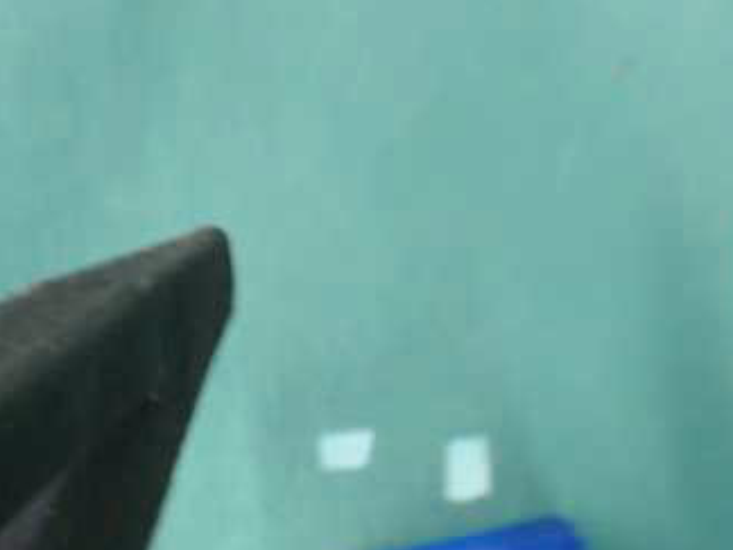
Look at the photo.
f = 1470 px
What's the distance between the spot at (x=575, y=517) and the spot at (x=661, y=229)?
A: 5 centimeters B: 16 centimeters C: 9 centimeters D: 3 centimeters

A

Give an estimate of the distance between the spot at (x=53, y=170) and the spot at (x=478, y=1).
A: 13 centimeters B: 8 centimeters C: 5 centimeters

B

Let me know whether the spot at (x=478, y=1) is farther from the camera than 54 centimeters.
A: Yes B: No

B

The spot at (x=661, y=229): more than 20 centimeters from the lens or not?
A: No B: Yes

B

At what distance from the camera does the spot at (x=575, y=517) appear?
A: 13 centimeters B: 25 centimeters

B

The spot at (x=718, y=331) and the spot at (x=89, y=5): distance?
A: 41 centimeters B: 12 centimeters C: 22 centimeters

B

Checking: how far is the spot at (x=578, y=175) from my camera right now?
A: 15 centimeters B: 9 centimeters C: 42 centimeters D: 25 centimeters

D

